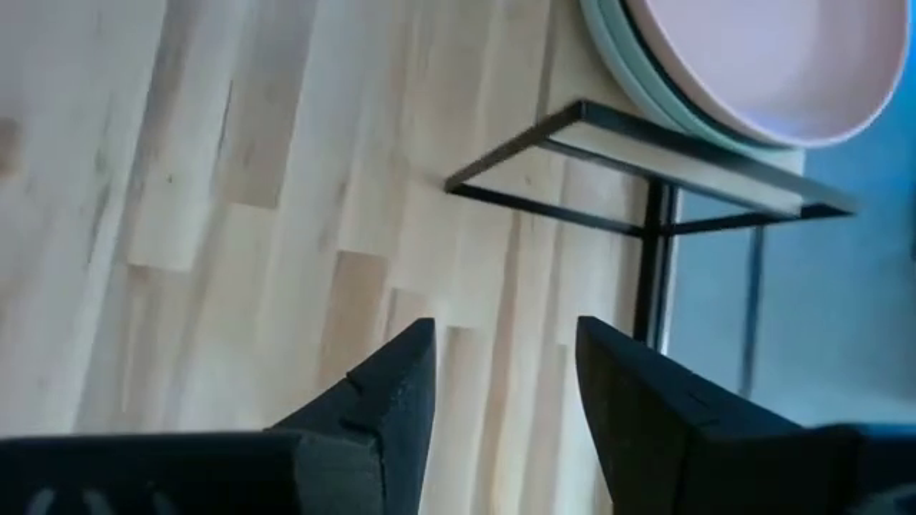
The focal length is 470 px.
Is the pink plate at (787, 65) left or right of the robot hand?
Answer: Right.
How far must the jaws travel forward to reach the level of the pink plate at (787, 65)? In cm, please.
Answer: 17.8 centimeters.
